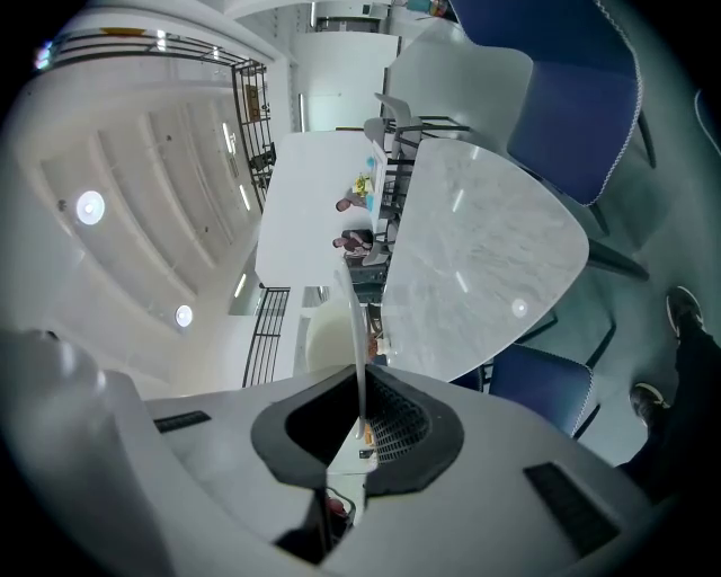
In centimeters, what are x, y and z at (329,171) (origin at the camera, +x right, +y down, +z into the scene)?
(-58.5, -195.9, 264.7)

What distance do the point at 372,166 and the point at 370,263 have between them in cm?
114.6

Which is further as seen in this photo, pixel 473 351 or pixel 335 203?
pixel 335 203

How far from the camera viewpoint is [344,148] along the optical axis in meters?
2.35

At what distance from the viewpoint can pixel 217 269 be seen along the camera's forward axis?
17.446 feet

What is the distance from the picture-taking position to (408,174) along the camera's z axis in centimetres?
126.1

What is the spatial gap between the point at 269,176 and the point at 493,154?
5.59 meters

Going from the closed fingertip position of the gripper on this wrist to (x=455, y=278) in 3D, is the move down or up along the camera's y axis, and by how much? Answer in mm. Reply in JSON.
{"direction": "up", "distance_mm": 64}

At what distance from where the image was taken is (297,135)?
2.16 metres

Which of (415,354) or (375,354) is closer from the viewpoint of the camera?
(415,354)

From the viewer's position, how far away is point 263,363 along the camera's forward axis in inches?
148.64

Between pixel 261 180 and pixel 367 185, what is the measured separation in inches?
177.41

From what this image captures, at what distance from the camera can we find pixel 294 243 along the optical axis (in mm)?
3862

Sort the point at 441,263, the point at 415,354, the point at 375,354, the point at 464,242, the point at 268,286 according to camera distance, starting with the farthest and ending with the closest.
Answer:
1. the point at 268,286
2. the point at 375,354
3. the point at 415,354
4. the point at 441,263
5. the point at 464,242

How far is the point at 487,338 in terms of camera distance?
0.26 metres

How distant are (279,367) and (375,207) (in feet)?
13.77

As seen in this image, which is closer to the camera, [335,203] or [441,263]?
[441,263]

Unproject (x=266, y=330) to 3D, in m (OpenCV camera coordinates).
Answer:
(-2.710, 1.324, 4.331)

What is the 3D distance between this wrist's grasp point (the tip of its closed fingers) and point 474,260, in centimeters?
31.7

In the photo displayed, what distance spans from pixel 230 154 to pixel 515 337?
8288mm

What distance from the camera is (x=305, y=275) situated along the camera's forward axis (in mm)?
4703

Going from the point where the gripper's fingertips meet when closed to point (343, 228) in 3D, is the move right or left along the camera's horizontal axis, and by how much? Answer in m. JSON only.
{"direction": "left", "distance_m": 0.419}

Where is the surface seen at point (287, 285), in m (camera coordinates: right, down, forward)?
(-2.329, 0.061, 5.035)

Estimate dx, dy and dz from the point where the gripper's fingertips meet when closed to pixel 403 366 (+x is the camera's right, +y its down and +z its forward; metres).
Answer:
(0.198, 0.336, 0.634)

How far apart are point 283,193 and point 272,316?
339.5 centimetres

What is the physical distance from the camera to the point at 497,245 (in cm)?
24.0

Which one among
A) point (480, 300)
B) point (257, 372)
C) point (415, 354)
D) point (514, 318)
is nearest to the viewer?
point (514, 318)
